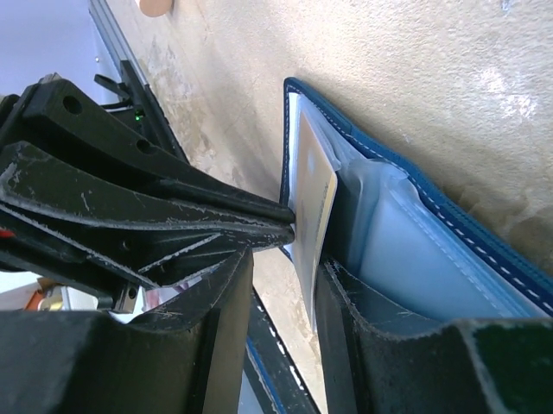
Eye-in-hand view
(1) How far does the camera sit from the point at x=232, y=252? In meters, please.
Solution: Roughly 0.180 m.
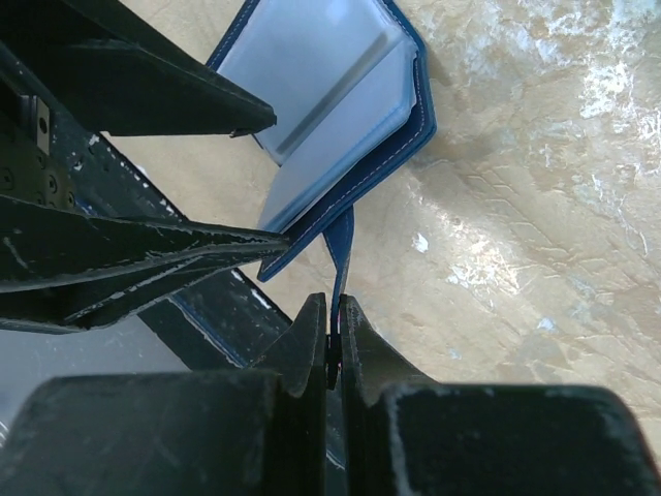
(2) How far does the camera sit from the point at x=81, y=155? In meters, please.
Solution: Roughly 0.301 m.
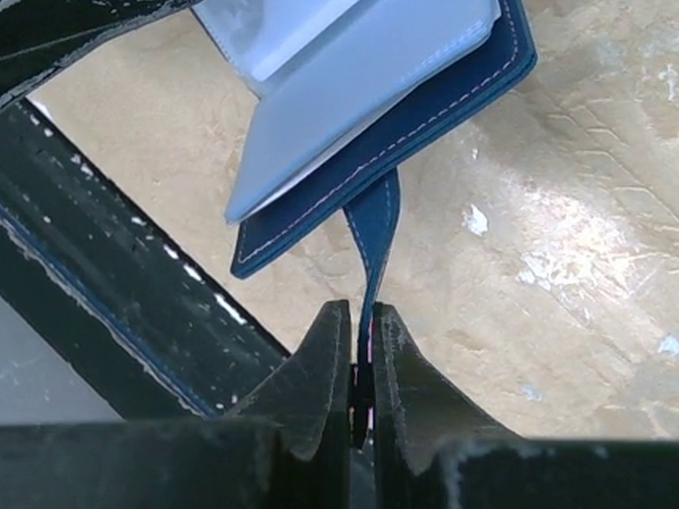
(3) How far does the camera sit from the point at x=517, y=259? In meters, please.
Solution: Roughly 0.214 m.
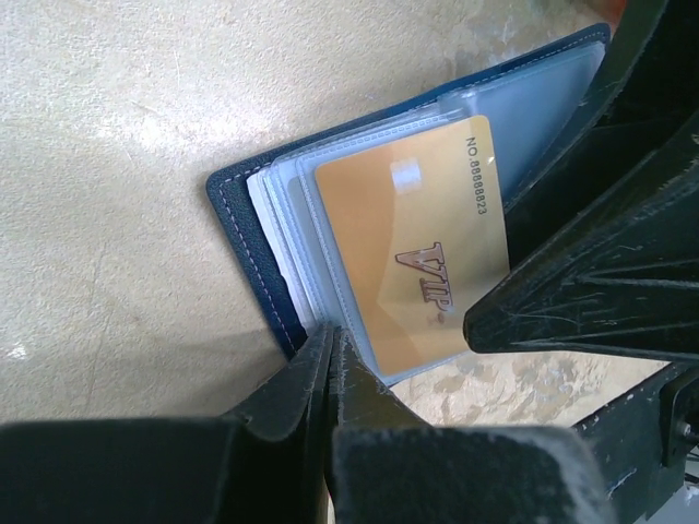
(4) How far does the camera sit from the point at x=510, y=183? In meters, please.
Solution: Roughly 0.147 m.
